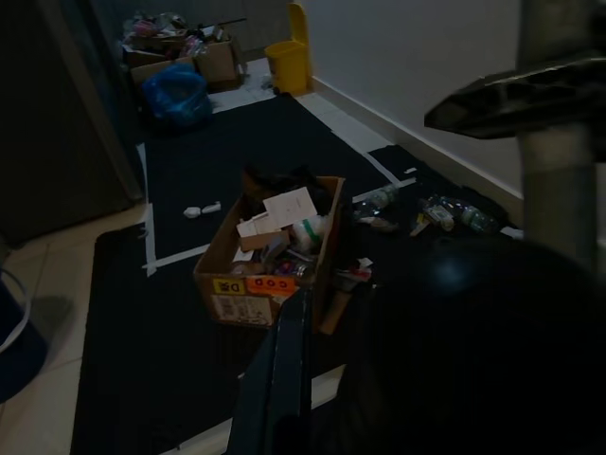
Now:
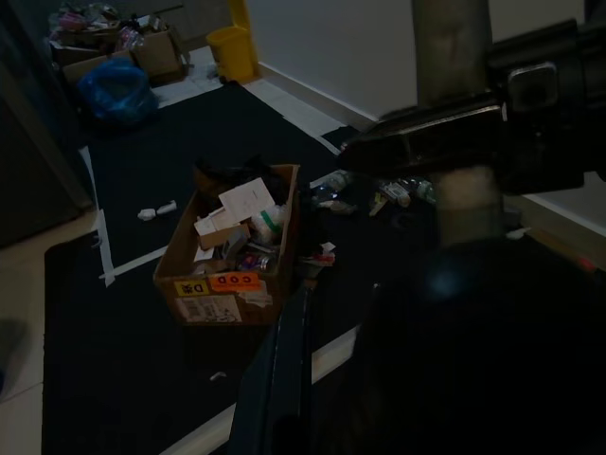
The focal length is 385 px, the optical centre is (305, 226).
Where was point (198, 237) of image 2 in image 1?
[239, 238]
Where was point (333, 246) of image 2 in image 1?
[370, 262]
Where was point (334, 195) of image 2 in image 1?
[376, 212]
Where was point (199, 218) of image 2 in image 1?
[242, 220]
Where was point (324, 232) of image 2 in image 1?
[362, 247]
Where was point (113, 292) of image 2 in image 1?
[153, 282]
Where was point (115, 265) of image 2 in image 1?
[157, 257]
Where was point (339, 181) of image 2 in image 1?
[382, 198]
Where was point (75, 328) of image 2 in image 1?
[115, 312]
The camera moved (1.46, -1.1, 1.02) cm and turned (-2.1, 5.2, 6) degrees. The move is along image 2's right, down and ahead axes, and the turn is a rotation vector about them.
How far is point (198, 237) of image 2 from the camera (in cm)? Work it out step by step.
In image 1: (239, 238)
Lens distortion: small
Corrected for the turn = (239, 238) rotated by (2.1, -5.2, -6) degrees = (203, 233)
Parallax in x = 203 - 198 = 5 px, too small to triangulate
Estimated depth ≈ 106.3 cm
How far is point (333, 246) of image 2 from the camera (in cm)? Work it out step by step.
In image 1: (370, 262)
Lens distortion: small
Corrected for the turn = (370, 262) rotated by (2.1, -5.2, -6) degrees = (337, 242)
Parallax in x = 337 - 333 = 4 px, too small to triangulate
Estimated depth ≈ 114.2 cm
